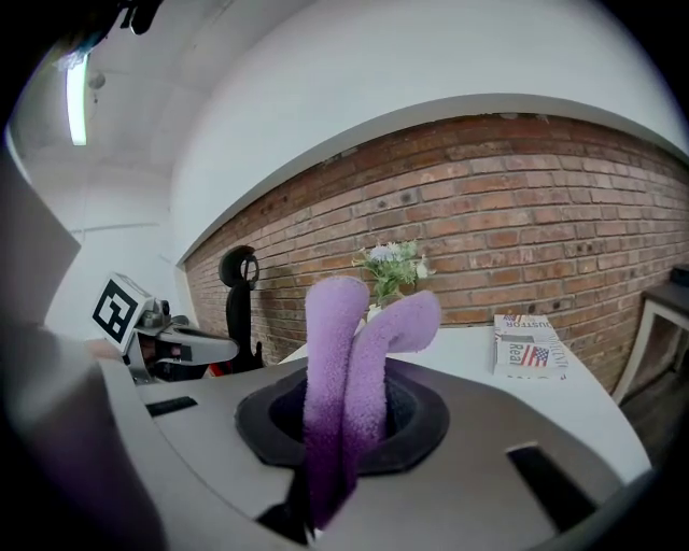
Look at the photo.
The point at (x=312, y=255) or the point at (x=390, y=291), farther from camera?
point at (x=312, y=255)
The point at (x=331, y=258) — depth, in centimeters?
66.1
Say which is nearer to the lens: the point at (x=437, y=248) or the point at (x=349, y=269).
point at (x=437, y=248)
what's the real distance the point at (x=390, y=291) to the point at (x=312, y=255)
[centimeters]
39.2
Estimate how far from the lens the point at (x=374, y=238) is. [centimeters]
56.7
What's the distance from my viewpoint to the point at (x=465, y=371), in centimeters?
28.5
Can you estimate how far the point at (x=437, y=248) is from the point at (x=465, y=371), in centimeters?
36.0
